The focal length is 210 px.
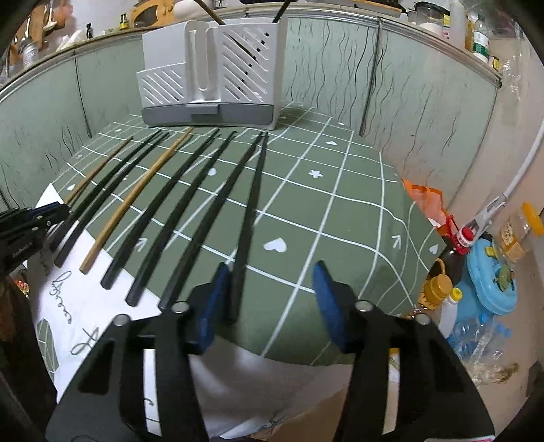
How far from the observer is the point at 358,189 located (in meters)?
0.194

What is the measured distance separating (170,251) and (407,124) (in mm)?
699

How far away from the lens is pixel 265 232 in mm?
156

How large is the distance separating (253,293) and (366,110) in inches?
25.81

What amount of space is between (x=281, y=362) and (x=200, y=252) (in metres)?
0.090

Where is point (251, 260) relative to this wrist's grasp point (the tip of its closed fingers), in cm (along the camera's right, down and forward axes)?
(-1.3, -0.7, 0.9)

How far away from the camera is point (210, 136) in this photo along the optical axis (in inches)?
10.10

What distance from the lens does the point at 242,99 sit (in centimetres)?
26.5

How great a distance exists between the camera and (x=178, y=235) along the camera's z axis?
149 millimetres

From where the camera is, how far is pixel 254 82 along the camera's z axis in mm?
244

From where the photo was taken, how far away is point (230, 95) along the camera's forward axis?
26.2 centimetres

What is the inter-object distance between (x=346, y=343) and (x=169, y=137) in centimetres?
31.9

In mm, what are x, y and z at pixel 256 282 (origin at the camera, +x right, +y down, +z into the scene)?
(-8, 40, 126)

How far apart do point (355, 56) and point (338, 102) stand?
0.172 metres

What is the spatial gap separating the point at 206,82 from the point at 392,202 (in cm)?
29.2

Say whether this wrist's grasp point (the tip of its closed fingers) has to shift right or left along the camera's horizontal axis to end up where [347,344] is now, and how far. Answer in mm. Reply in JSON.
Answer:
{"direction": "right", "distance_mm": 28}

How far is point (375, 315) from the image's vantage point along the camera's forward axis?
0.230 feet

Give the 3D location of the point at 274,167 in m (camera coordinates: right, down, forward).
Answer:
(0.005, -0.052, 0.217)

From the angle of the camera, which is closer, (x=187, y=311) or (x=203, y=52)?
(x=187, y=311)

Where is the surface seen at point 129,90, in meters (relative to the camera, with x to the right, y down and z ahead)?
(-0.606, -0.547, 0.628)

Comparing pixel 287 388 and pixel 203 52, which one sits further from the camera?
pixel 203 52

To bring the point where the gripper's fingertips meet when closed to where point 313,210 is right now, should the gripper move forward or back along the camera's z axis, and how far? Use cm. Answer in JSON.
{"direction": "forward", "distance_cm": 4.5}

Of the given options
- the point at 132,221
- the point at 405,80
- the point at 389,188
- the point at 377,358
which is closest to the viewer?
the point at 377,358

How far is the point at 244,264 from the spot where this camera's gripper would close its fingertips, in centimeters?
2.0

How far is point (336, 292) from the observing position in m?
0.089

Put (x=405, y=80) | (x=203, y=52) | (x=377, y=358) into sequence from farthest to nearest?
(x=405, y=80) > (x=203, y=52) > (x=377, y=358)

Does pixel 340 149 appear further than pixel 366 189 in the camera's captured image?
Yes
